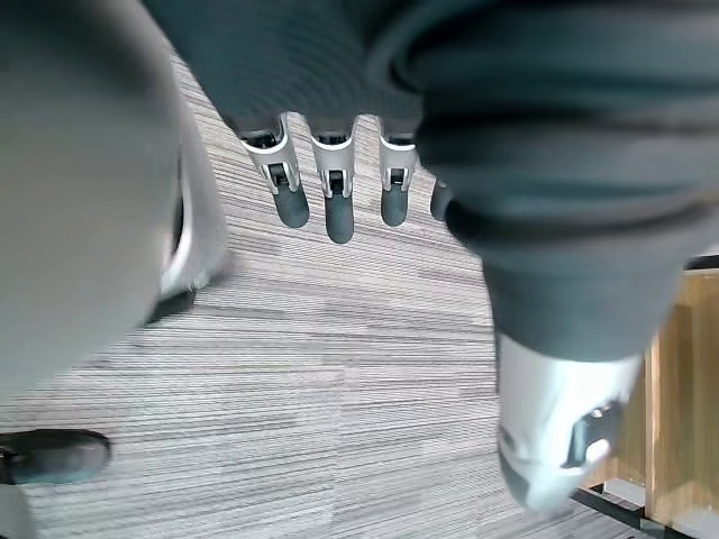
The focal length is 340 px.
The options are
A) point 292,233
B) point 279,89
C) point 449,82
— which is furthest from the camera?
point 292,233

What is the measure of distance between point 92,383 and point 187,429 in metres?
0.143

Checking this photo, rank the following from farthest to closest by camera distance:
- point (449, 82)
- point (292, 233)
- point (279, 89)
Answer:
point (292, 233), point (279, 89), point (449, 82)

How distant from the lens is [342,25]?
0.195 feet

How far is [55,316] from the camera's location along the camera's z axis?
12.7 centimetres

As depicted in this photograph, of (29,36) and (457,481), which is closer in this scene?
(29,36)

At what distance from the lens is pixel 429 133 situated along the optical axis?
61 millimetres

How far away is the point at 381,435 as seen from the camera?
692mm

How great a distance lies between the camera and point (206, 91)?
83 millimetres

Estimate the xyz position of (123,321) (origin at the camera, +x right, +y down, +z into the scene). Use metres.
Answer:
(-0.125, 0.021, 0.172)

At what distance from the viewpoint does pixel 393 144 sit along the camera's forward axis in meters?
0.138

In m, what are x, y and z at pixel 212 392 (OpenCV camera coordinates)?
(-0.248, 0.179, 0.538)

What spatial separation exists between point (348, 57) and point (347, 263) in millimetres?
603

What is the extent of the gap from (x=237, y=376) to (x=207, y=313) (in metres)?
0.115

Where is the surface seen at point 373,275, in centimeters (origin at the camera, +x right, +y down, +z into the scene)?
(1.0, -0.9, 69.8)

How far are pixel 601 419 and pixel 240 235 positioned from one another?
57.3 cm

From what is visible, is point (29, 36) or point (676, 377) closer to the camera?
point (29, 36)

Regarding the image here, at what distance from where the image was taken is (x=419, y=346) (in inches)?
29.55

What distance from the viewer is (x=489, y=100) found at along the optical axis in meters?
0.052

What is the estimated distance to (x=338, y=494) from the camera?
0.640 meters

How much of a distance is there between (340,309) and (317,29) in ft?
1.989

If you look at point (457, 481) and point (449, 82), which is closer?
point (449, 82)

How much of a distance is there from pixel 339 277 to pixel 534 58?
2.030 feet
